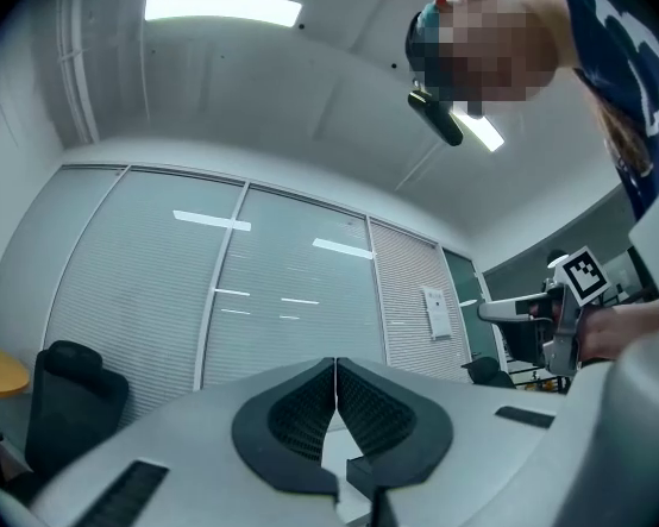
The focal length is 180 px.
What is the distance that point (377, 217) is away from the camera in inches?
66.29

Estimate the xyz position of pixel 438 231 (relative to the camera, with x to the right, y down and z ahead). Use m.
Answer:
(1.453, -0.447, 2.171)

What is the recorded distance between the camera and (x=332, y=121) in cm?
189.5

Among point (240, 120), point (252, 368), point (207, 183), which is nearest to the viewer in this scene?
point (252, 368)

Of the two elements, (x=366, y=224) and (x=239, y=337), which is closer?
(x=239, y=337)

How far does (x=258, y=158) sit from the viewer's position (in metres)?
1.493

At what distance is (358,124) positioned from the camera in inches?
75.51

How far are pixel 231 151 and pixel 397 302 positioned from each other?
197.3 centimetres

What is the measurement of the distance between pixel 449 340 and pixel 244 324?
5.472 feet

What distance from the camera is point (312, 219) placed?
138.6cm

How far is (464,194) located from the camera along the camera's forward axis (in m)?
2.572

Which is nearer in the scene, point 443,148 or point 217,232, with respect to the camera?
point 217,232

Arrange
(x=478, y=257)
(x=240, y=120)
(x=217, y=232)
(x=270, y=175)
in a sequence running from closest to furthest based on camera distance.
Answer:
(x=217, y=232)
(x=270, y=175)
(x=240, y=120)
(x=478, y=257)

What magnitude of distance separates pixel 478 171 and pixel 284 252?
3.160m

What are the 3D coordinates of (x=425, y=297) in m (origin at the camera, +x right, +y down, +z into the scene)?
(0.853, 0.302, 1.460)

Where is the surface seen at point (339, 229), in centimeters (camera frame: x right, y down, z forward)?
(8.2, -28.3, 145.3)

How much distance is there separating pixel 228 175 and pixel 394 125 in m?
2.026

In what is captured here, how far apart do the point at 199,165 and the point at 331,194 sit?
116.7 centimetres

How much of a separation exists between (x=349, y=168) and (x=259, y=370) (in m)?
2.126

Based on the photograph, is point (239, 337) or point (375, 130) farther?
point (375, 130)

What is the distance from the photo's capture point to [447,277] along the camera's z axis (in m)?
1.767

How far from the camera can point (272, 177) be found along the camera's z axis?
4.712ft

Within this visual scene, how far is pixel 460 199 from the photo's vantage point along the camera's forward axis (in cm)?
266.6
